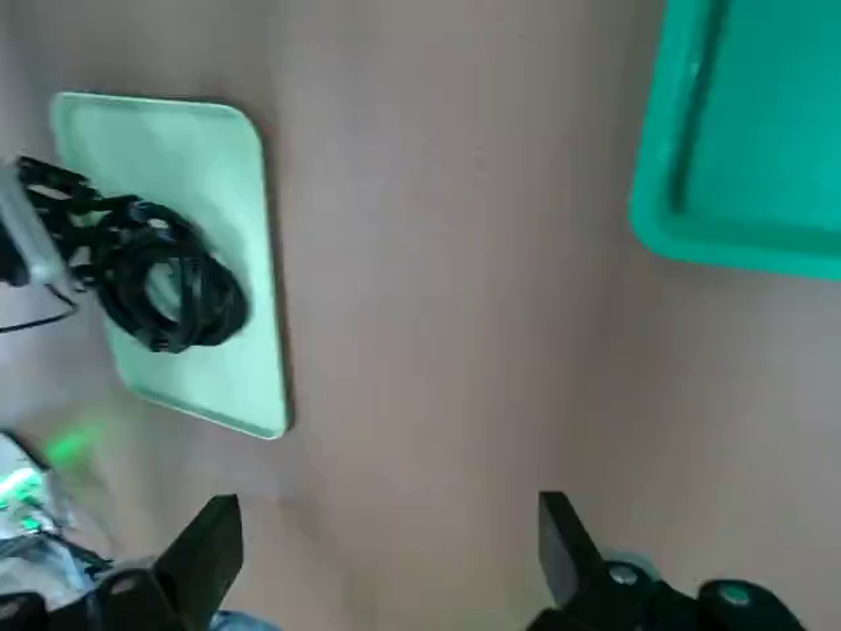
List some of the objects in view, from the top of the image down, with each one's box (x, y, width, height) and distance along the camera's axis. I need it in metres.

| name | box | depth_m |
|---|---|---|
| green plastic tray | [631, 0, 210, 279] | 0.336 |
| light green tray | [51, 93, 238, 346] | 0.496 |
| black coiled cable | [79, 199, 168, 155] | 0.533 |

